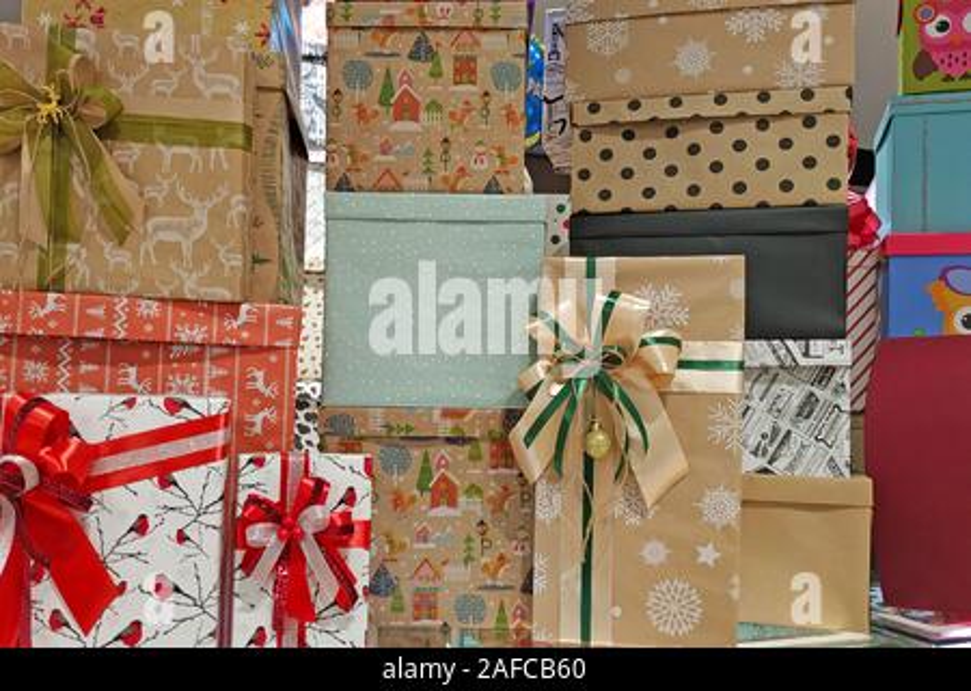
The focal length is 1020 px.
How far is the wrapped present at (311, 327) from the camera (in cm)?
161.9
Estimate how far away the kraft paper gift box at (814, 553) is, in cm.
109.8
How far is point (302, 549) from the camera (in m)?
0.930
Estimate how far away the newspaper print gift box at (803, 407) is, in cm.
114.5
